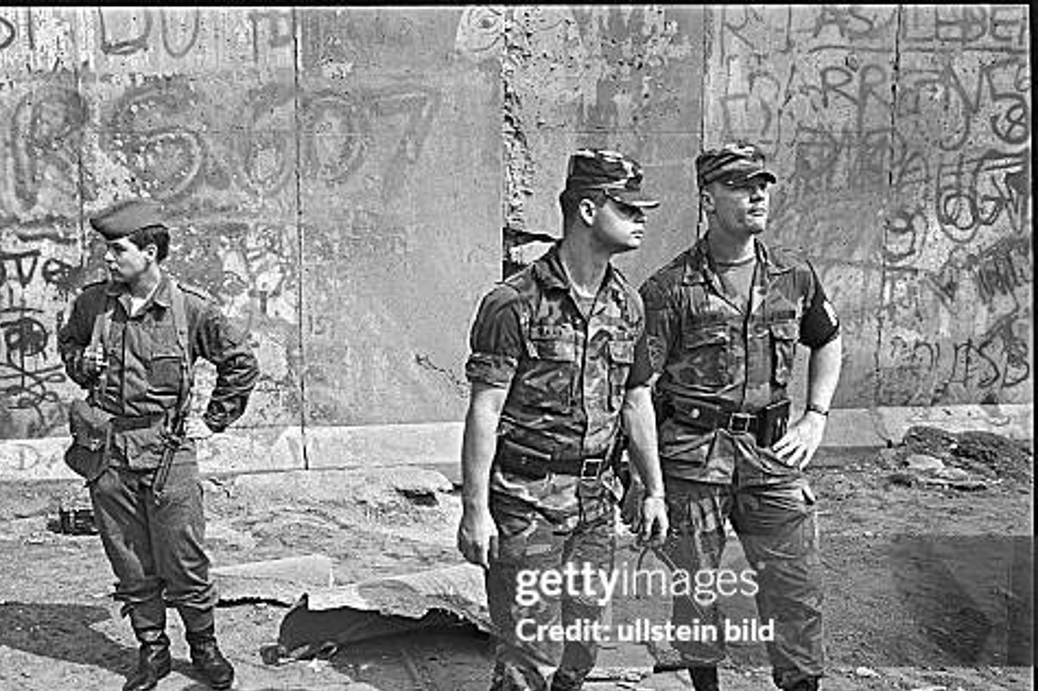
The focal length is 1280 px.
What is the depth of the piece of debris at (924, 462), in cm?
967.2
